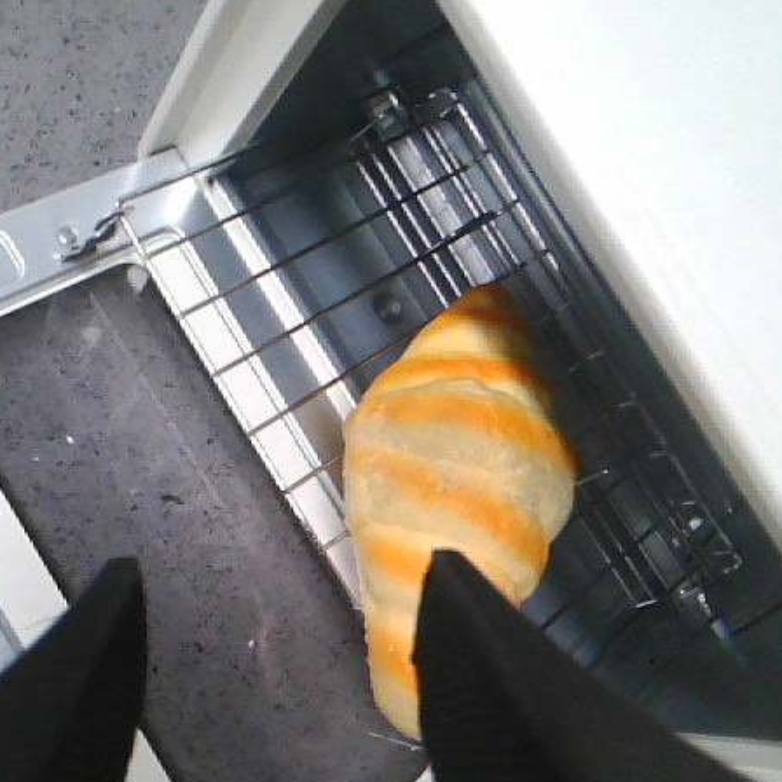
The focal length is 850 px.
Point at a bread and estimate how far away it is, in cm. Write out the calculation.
Pixel: (458, 463)
Edges: (349, 527), (572, 493)
Span in pixels = √((572 − 349)² + (527 − 493)²) = 226 px
Real span ≈ 7.3 cm
Distance from the camera = focal length × real span / span in pixels = 850 × 7.3 / 226 = 27.5 cm
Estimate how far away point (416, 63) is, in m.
0.345
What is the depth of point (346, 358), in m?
0.351
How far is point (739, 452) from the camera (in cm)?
20.8
